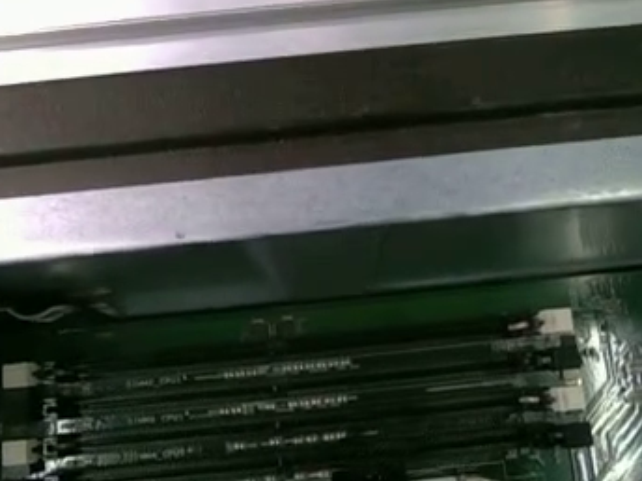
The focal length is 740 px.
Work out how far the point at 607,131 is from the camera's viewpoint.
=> roughly 75 mm
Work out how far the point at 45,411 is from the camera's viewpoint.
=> roughly 205 mm
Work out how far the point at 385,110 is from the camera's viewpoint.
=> roughly 74 mm
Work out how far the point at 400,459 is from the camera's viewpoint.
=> roughly 210 mm
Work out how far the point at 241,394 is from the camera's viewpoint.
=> roughly 215 mm
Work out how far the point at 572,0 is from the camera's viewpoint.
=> roughly 259 mm
